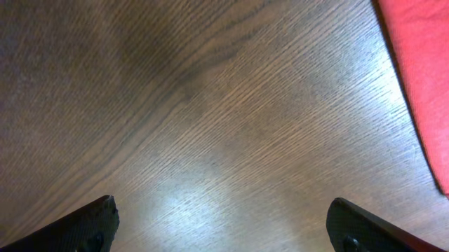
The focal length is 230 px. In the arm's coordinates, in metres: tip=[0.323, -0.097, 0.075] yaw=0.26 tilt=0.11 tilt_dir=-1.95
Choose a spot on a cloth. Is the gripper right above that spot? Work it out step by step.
Cloth: at (417, 17)
Going straight down, the gripper lands at: (230, 115)
Gap right in the picture: about 0.102 m
Gap up in the picture: about 0.067 m
Picture right, in the arm's axes = (cos(yaw), sin(yaw)) = (cos(0.26), sin(0.26)) = (0.966, 0.257)
Picture up, in the arm's axes = (-sin(yaw), cos(yaw)) = (-0.257, 0.966)
Move = gap right * picture right + gap up * picture up = 0.102 * (0.966, 0.257) + 0.067 * (-0.257, 0.966) = (0.081, 0.091) m
Target = tip + move = (0.323, -0.097) + (0.081, 0.091) = (0.404, -0.006) m
Length of the move = sqrt(0.081^2 + 0.091^2) = 0.122 m
Lined up (within 0.02 m)? 0.122 >= 0.02, so no
